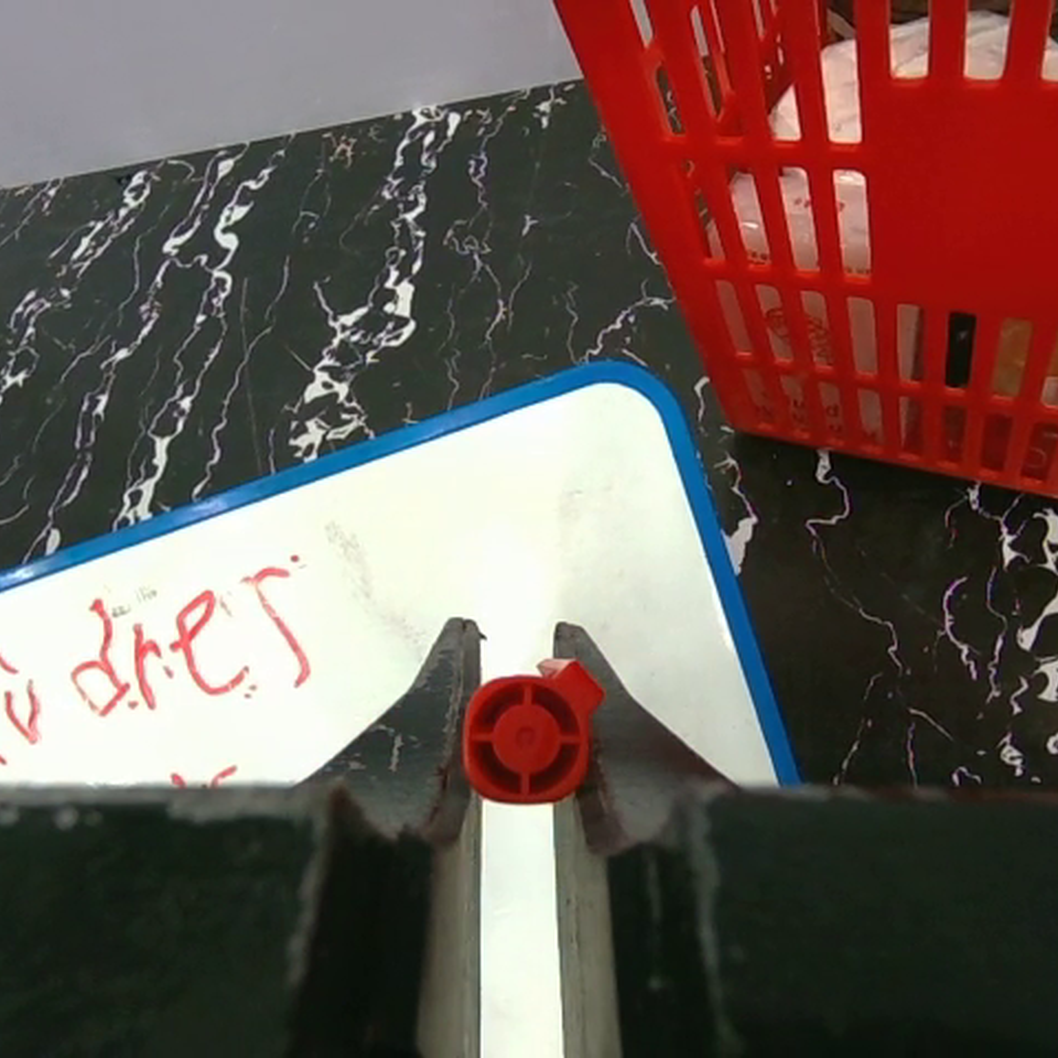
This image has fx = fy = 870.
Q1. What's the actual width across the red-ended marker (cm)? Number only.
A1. 1.3

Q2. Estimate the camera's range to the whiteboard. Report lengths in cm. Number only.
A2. 24.6

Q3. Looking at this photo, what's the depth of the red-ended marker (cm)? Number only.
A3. 9.5

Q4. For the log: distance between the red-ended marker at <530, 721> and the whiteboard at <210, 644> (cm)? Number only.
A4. 17.7

